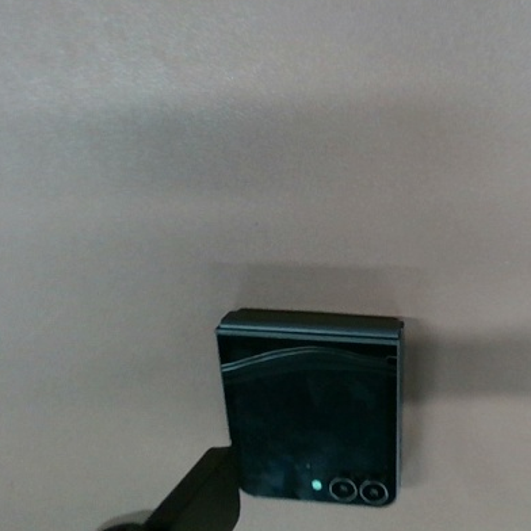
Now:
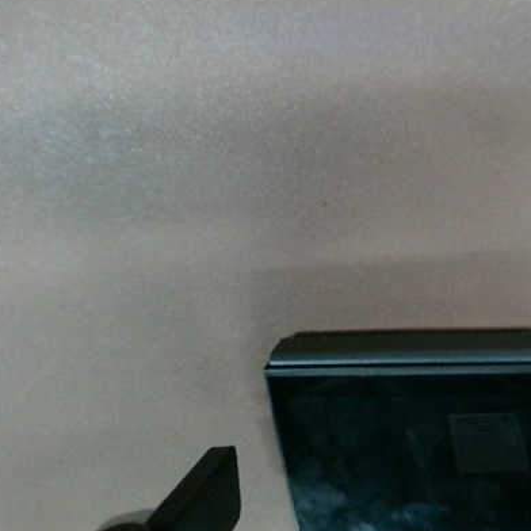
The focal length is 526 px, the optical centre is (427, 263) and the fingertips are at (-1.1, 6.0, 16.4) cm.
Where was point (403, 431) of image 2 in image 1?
[305, 378]
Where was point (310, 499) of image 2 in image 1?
[240, 421]
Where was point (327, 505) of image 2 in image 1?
[251, 427]
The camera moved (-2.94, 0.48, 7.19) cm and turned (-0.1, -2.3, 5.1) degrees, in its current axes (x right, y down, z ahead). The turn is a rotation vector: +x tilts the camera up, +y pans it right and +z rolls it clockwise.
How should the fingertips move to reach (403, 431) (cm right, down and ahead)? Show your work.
Same point in image 1: (305, 378)
Lens distortion: small
Without the rotation = (305, 378) rotated by (0.1, 2.3, -5.1) degrees = (338, 385)
Disparity in x = 338 - 403 = -65 px
Pixels from centre = 338 - 427 = -89 px
Depth = (focal length * move right - pixels from centre * move ahead) / disparity = (526 * (-2.94) - (-89) * 7.19) / (-65) = (-1546.44 - (-639.91)) / (-65) = -906.53 / (-65) = 13.9 cm
Right of the camera = (x - centre x) * depth / focal length = (403 - 427) * 13.9 / 526 = -0.6 cm
Down from the camera = (y - centre y) * depth / focal length = (431 - 263) * 13.9 / 526 = 4.4 cm
From the fingertips = (right, down, depth) - fingertips = (-0.6, 4.4, 13.9) - (-1.1, 6.0, 16.4) = (0.5, -1.6, -2.5) cm
Would the fingertips close on that exact spot? maybe
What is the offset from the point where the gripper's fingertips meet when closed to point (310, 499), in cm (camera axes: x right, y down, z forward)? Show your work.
Same point in image 1: (240, 421)
Lens distortion: small
Without the rotation = (240, 421) rotated by (0.1, 2.3, -5.1) degrees = (278, 433)
Disparity in y = 433 - 499 = -66 px
Pixels from centre = 433 - 263 = 170 px
Depth = (focal length * move down - pixels from centre * move ahead) / disparity = (526 * 0.48 - 170 * 7.19) / (-66) = (252.48 - 1222.3) / (-66) = -969.82 / (-66) = 14.7 cm
Right of the camera = (x - centre x) * depth / focal length = (310 - 427) * 14.7 / 526 = -3.3 cm
Down from the camera = (y - centre y) * depth / focal length = (499 - 263) * 14.7 / 526 = 6.6 cm
From the fingertips = (right, down, depth) - fingertips = (-3.3, 6.6, 14.7) - (-1.1, 6.0, 16.4) = (-2.2, 0.6, -1.7) cm
Would the fingertips close on that exact spot? maybe
